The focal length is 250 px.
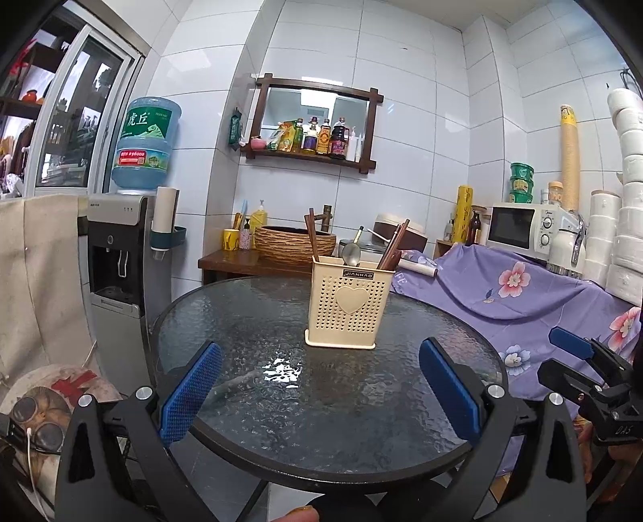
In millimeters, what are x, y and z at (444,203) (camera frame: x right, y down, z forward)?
(817, -440, 1449)

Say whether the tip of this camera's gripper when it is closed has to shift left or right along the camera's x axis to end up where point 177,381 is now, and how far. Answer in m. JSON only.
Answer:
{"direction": "left", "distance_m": 0.055}

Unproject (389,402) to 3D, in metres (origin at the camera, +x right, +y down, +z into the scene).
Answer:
(0.097, 0.188, 0.303)

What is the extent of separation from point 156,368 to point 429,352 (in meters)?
0.360

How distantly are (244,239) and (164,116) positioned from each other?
76.1 centimetres

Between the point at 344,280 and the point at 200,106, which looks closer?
the point at 344,280

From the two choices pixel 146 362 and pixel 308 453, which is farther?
pixel 146 362

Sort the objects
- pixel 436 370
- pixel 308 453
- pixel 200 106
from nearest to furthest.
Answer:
pixel 436 370 → pixel 308 453 → pixel 200 106

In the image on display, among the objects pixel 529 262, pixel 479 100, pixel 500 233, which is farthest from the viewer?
pixel 479 100

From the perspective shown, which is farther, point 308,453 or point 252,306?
point 252,306

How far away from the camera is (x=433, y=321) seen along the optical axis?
632mm

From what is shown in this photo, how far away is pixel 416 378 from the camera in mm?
363

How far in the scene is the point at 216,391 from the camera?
0.278 metres

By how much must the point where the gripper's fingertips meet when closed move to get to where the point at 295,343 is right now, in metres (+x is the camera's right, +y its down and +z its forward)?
(-0.046, 0.102, 0.312)

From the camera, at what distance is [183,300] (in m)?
0.532

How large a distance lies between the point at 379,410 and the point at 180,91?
140.0 cm

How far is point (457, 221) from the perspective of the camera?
4.338 ft

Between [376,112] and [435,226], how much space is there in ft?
2.737

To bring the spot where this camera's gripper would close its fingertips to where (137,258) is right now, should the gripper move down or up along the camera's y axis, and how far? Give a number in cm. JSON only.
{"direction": "up", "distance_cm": 7.8}

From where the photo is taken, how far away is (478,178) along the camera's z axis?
1.295 meters

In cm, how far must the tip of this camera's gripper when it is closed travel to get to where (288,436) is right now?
18.4

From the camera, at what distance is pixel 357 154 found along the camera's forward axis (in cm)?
127.6

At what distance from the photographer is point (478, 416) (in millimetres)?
58

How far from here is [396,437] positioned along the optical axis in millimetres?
236

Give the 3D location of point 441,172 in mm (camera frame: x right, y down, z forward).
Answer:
(796, -649, 1399)

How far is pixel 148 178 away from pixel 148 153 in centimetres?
10.6

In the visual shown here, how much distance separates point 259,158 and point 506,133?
1508 millimetres
